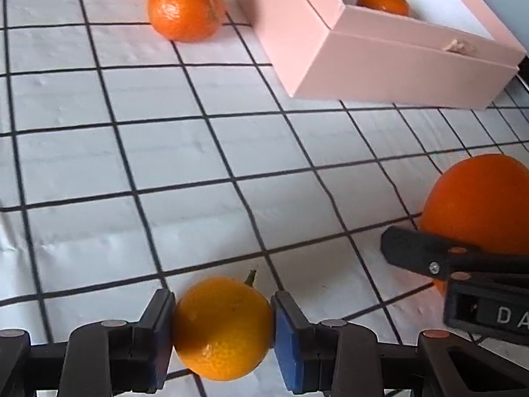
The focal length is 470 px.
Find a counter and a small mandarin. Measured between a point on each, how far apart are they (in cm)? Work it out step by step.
Counter: at (29, 126), depth ≈ 19.8 cm
Small mandarin: at (222, 328), depth ≈ 12.7 cm
Difference in the image plane ≈ 10.9 cm
Depth difference = 19.8 - 12.7 = 7.1 cm
Straight-line distance = √(difference in the image plane² + depth difference²) = √(10.9² + 7.1²) = 13.0 cm
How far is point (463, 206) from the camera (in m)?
0.179
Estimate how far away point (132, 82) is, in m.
0.233
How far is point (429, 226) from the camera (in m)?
0.194
